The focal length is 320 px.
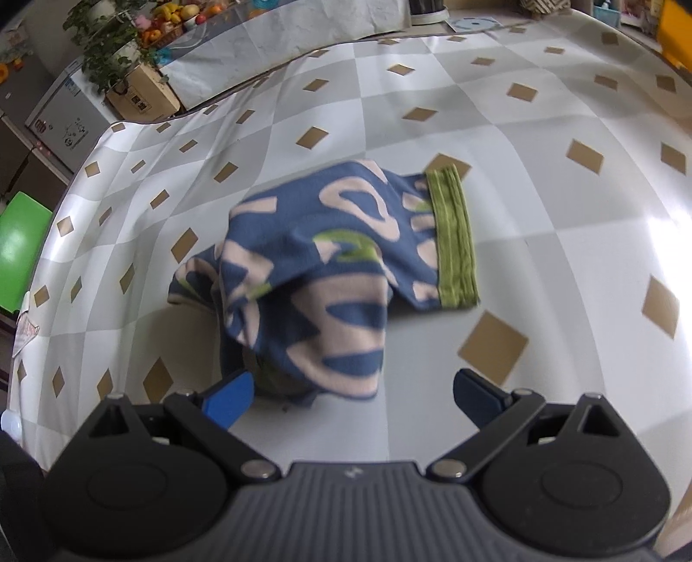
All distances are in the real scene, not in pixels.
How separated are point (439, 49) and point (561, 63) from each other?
0.930 feet

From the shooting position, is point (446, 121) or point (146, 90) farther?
point (146, 90)

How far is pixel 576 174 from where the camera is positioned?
0.263 m

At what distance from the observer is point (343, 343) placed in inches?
7.08

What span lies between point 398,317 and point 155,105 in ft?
5.577

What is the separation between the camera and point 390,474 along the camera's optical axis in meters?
0.056

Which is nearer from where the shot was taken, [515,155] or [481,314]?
[481,314]

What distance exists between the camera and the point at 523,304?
230mm

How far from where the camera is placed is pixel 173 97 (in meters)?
1.213

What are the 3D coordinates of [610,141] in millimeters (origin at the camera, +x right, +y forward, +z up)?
(325, 273, 200)

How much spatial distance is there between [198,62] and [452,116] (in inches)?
57.72

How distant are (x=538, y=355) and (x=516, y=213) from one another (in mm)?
134

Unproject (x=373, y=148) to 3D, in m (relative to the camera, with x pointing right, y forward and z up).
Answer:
(0.026, 0.390, 0.197)

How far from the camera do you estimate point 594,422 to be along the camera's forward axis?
0.071 metres

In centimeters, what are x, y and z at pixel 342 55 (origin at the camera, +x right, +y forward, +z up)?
(-2.6, 58.0, 55.4)

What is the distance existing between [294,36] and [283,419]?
159.9cm

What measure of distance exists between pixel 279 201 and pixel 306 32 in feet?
4.850

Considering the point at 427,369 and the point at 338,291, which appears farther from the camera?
the point at 427,369

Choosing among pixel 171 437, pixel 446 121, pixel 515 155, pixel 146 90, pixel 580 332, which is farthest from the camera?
pixel 146 90

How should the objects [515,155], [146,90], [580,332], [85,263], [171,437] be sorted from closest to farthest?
[171,437], [580,332], [515,155], [85,263], [146,90]

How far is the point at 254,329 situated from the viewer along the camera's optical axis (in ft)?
0.646

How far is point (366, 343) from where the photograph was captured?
18.4cm

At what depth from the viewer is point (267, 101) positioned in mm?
577
